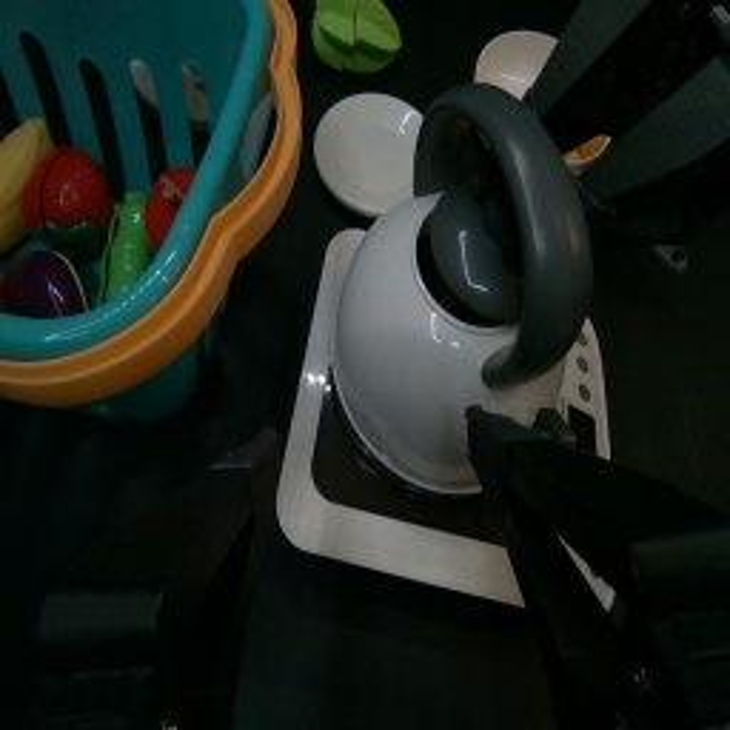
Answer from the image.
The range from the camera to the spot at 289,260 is 30.3 centimetres.
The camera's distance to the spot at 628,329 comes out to 30.6 centimetres.
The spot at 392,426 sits 19.9 centimetres from the camera.
